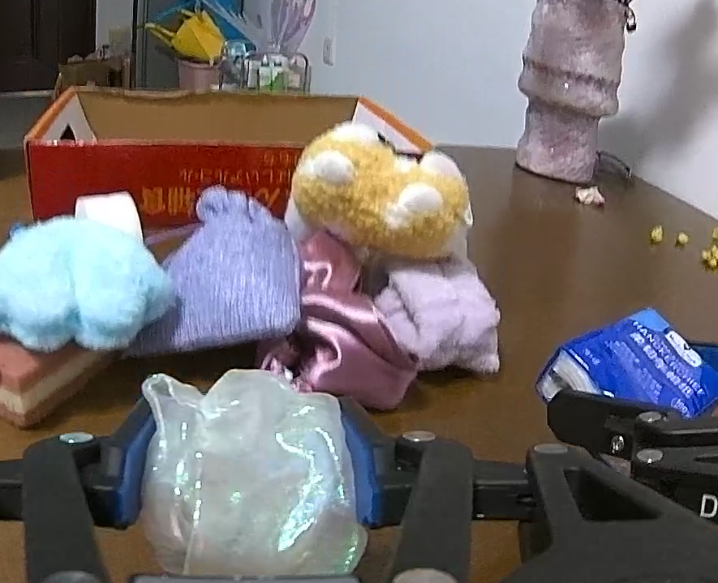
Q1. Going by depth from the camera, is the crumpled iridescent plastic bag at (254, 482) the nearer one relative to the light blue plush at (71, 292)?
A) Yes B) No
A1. A

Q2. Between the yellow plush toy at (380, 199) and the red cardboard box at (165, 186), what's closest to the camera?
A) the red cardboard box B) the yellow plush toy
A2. B

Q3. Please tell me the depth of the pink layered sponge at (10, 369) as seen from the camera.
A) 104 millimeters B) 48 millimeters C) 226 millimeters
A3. C

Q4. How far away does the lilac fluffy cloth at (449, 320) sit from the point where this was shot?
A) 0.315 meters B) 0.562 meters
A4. A

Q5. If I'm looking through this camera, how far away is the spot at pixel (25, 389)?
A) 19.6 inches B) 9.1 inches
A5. B

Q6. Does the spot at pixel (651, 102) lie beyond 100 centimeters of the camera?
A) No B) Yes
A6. A

